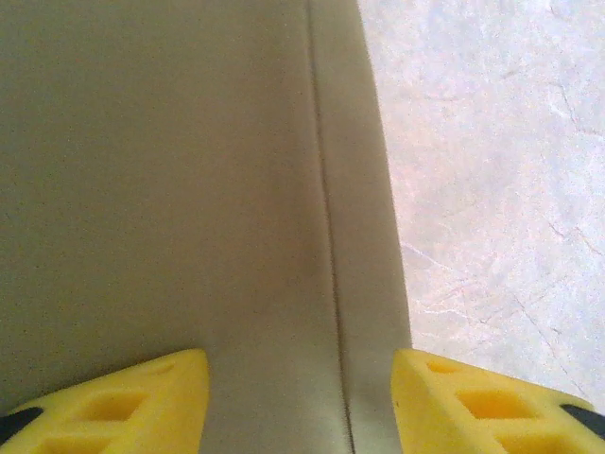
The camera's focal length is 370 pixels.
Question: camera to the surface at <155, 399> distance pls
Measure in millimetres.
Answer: approx. 66 millimetres

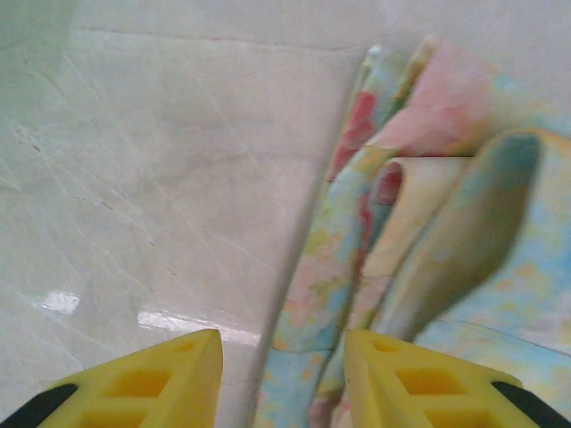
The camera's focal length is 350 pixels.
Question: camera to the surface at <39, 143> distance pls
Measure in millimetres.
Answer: approx. 131 millimetres

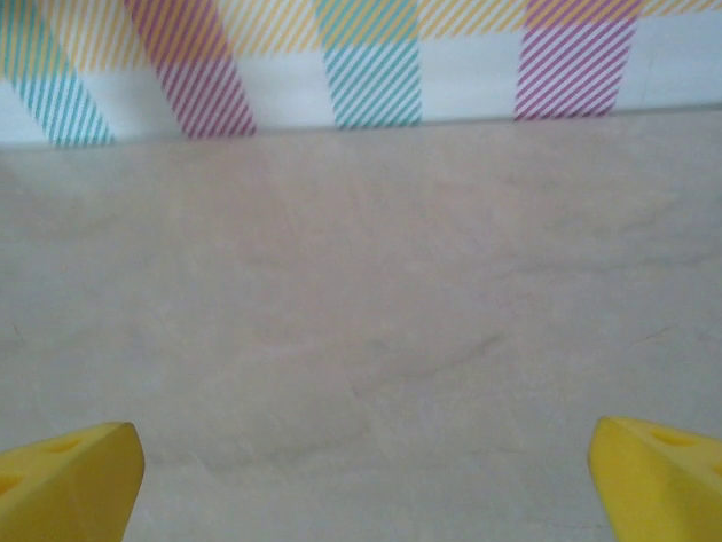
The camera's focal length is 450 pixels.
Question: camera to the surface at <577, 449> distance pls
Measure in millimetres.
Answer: approx. 225 millimetres

